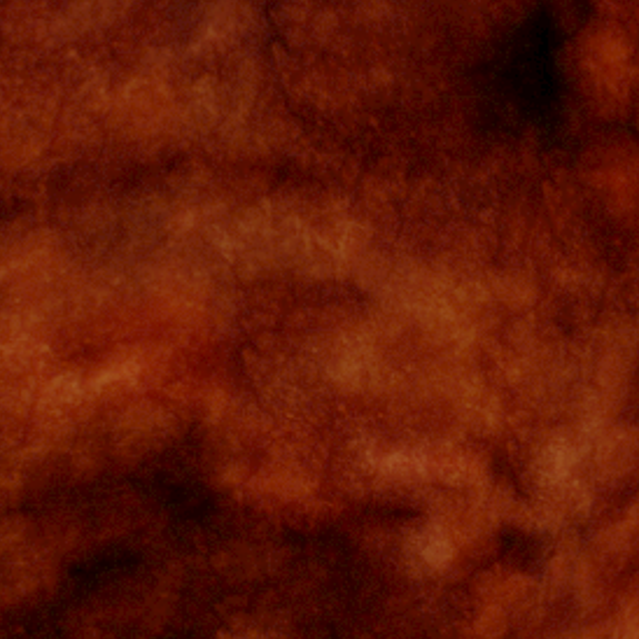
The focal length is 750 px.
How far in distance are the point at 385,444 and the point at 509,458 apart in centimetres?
26

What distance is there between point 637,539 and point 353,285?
93 cm

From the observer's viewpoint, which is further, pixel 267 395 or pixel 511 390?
pixel 511 390

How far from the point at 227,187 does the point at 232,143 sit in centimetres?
7

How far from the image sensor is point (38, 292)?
4.18 feet

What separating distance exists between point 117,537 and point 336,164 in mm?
730

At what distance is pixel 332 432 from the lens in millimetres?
1322

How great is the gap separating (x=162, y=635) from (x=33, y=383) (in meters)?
0.48

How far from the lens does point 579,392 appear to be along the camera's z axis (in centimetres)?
146

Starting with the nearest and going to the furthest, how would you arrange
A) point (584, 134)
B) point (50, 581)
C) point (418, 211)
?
point (50, 581) < point (418, 211) < point (584, 134)

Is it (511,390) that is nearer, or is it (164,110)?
(164,110)

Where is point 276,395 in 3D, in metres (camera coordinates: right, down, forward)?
(-0.07, 0.14, 1.30)

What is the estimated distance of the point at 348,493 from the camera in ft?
4.36

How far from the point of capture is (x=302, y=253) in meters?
1.31

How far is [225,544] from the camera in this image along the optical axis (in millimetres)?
1266

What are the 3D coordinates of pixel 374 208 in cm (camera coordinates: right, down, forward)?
(10, -18, 135)

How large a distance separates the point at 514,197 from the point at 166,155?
627mm

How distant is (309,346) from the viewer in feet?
4.31

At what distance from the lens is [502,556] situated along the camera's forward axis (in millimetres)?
1415

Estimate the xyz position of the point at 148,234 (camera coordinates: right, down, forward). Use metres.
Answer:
(-0.27, -0.13, 1.26)

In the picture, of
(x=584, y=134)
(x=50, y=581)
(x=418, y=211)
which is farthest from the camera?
(x=584, y=134)

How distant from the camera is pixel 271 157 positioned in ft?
4.26

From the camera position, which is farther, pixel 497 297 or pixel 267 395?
pixel 497 297
